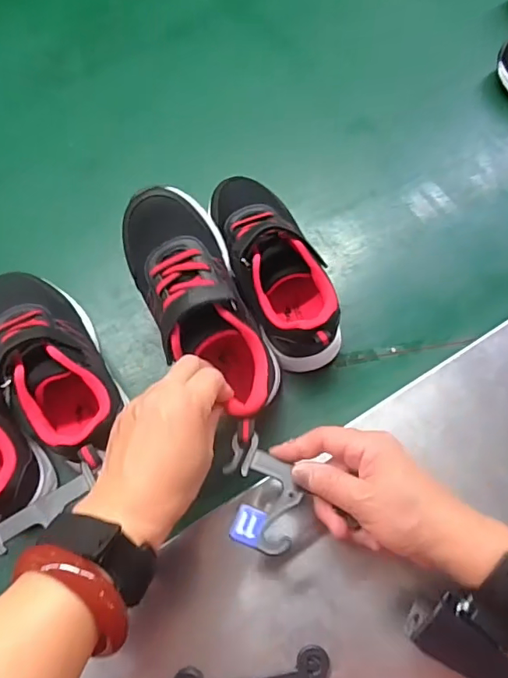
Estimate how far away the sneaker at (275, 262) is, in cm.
43.4
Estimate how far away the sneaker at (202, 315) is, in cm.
39.0
